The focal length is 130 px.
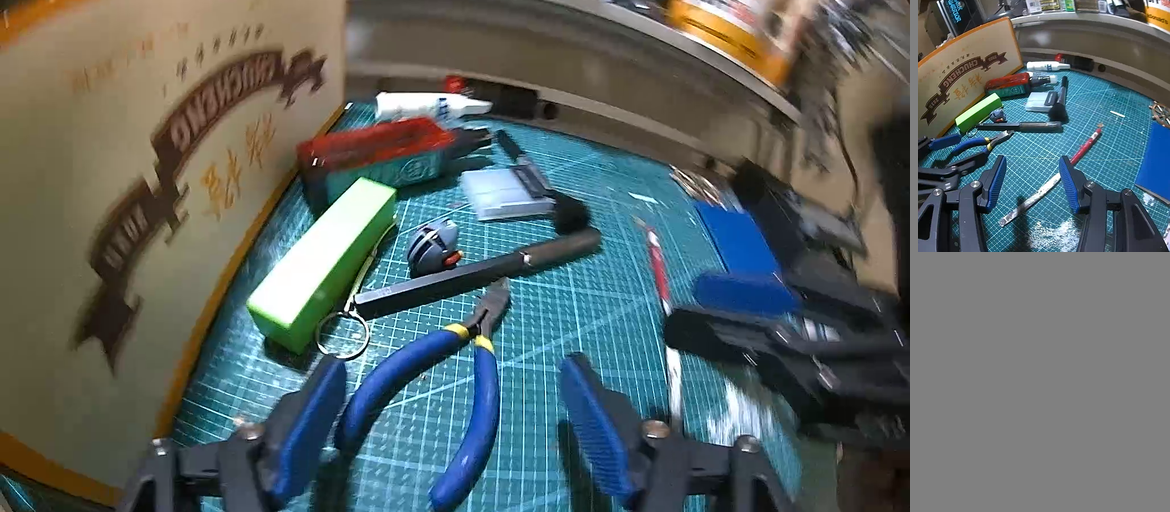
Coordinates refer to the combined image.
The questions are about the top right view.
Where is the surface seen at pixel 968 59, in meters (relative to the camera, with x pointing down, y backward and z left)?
(-0.133, -0.208, 0.148)

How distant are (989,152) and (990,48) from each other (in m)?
0.221

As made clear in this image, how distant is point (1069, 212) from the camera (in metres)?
0.121

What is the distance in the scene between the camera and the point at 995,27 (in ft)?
0.716

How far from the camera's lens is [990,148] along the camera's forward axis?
185 mm

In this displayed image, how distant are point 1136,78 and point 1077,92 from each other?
0.156m

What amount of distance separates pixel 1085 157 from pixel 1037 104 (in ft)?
0.382

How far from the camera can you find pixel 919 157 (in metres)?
0.126

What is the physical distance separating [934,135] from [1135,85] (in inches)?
17.43

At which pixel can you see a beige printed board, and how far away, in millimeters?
[957, 73], 203 millimeters

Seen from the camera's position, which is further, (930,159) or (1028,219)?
(930,159)

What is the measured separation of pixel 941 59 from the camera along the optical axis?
16.1 cm

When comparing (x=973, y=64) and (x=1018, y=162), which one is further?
(x=973, y=64)

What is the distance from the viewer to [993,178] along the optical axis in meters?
0.082

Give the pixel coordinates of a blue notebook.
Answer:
(1162,159)

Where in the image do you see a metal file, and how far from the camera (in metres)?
(1030, 200), 0.133 metres

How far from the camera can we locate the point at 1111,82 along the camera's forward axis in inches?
9.85

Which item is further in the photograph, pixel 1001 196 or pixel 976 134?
pixel 976 134

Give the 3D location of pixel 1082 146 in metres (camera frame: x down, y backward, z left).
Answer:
(0.027, -0.171, -0.052)

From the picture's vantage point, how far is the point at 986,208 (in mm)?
61
